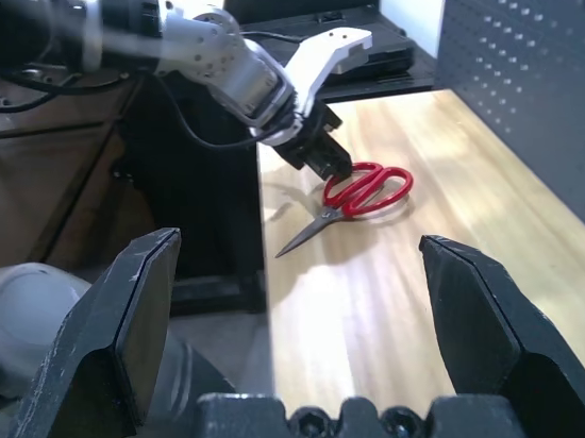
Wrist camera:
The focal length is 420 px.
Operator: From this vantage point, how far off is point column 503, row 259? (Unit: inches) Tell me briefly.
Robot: Point column 503, row 259 lies at roughly 13.7in from the camera.
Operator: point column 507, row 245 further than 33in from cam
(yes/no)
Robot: No
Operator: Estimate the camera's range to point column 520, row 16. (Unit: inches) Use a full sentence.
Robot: The range from the camera to point column 520, row 16 is 17.6in.
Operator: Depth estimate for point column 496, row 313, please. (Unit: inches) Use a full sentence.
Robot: Along the camera's viewing axis, point column 496, row 313 is 3.5in out.
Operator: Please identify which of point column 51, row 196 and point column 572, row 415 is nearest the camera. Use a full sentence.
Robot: Comparing point column 51, row 196 with point column 572, row 415, the nearer to the camera is point column 572, row 415.
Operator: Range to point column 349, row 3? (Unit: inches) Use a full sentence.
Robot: In camera coordinates, point column 349, row 3 has a depth of 57.0in.
